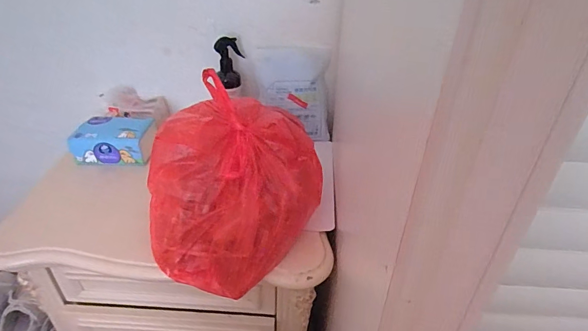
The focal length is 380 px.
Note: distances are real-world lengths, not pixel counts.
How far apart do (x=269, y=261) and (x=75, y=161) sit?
18.10 inches

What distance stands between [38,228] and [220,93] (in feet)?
1.270

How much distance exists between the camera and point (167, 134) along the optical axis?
544mm

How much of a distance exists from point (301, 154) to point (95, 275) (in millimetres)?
392

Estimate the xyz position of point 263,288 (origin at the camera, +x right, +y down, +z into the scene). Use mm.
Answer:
(-48, 196, 602)

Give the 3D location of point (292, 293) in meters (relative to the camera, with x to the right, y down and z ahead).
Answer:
(-0.002, 0.202, 0.596)

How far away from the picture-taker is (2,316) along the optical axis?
1044 mm

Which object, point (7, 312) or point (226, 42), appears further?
point (7, 312)

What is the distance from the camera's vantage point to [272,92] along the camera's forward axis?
0.764m

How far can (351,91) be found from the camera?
0.723m

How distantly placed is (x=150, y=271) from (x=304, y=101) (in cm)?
43.1

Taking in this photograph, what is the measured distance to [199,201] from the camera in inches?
21.47

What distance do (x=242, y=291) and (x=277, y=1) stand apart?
542 millimetres

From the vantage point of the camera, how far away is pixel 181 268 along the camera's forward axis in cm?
51.2

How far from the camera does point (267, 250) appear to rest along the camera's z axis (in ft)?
1.673

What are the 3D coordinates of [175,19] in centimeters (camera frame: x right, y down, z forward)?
(-23.7, -29.3, 75.7)

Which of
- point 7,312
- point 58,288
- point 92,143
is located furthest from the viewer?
point 7,312

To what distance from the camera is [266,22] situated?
75.5 cm

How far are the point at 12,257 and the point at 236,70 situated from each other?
50.1 centimetres

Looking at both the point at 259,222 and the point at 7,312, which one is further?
the point at 7,312

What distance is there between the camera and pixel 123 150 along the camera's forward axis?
2.329 ft

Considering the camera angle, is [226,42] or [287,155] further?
[226,42]

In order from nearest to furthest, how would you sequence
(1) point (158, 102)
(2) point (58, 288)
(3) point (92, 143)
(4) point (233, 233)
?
(4) point (233, 233)
(2) point (58, 288)
(3) point (92, 143)
(1) point (158, 102)
